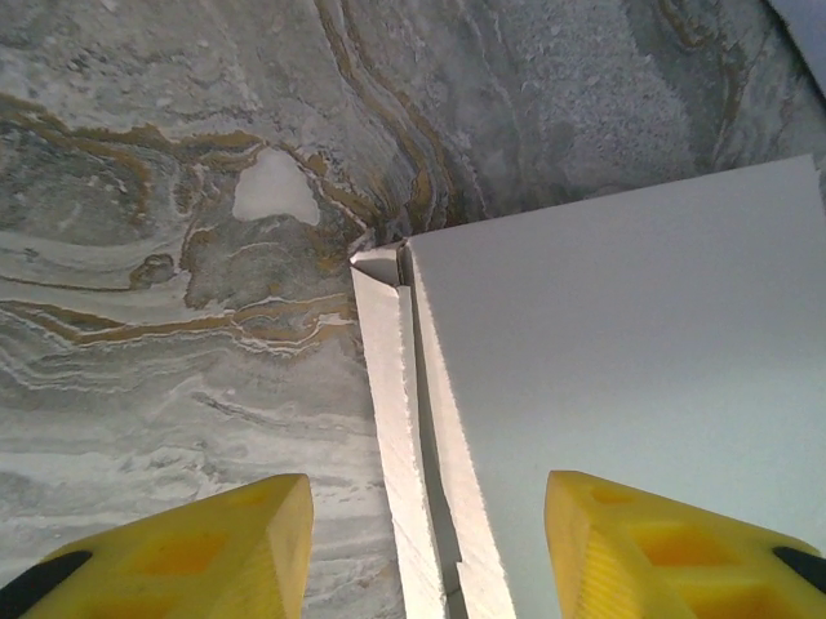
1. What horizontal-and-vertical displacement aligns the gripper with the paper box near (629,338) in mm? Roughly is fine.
58 mm to the right; 2 mm up.
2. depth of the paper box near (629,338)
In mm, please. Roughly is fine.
144 mm.
